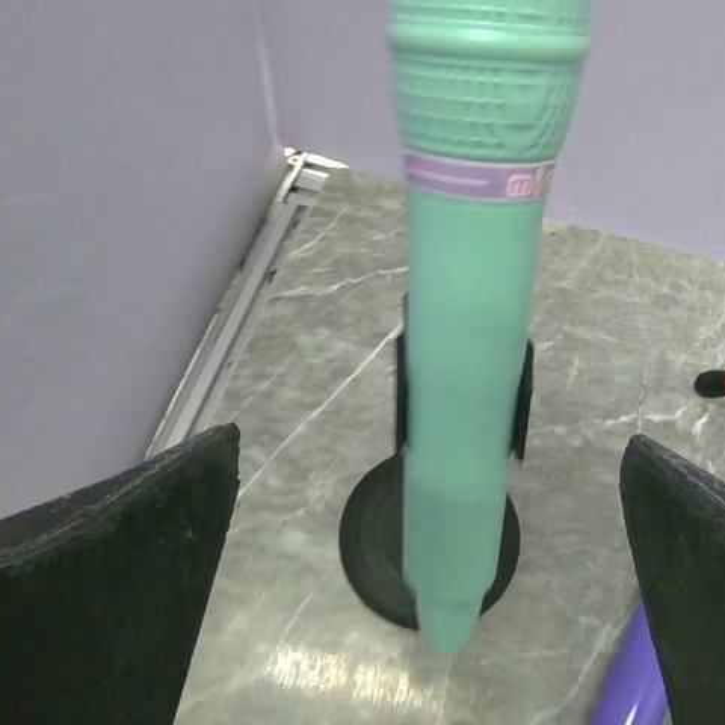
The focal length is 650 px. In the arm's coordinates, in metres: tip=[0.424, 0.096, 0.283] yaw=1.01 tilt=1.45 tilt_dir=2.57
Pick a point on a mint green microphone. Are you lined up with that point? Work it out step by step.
Mint green microphone: at (491, 56)
Where the gripper would land if lowered vertically: (418, 527)
Error right in the image ~ 0.008 m
Error up in the image ~ 0.057 m
Image right, in the arm's axes = (cos(yaw), sin(yaw)) = (cos(1.01), sin(1.01)) = (0.532, 0.847)
Image up, in the arm's axes = (-sin(yaw), cos(yaw)) = (-0.847, 0.532)
Move = error right * image right + error up * image up = 0.008 * (0.532, 0.847) + 0.057 * (-0.847, 0.532) = (-0.044, 0.037) m
New position = tip + move = (0.424, 0.096) + (-0.044, 0.037) = (0.380, 0.133) m
Distance to move = sqrt((-0.044)**2 + 0.037**2) = 0.057 m
Lined up (within 0.02 m)? 0.057 >= 0.02, so no
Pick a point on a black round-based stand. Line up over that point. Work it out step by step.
Black round-based stand: at (370, 529)
Where the gripper would land if lowered vertically: (418, 527)
Error right in the image ~ -0.022 m
Error up in the image ~ 0.059 m
Image right, in the arm's axes = (cos(yaw), sin(yaw)) = (cos(1.01), sin(1.01)) = (0.532, 0.847)
Image up, in the arm's axes = (-sin(yaw), cos(yaw)) = (-0.847, 0.532)
Move = error right * image right + error up * image up = -0.022 * (0.532, 0.847) + 0.059 * (-0.847, 0.532) = (-0.062, 0.013) m
New position = tip + move = (0.424, 0.096) + (-0.062, 0.013) = (0.362, 0.109) m
Distance to move = sqrt((-0.062)**2 + 0.013**2) = 0.063 m
Lined up before moving (within 0.02 m)? 0.063 >= 0.02, so no
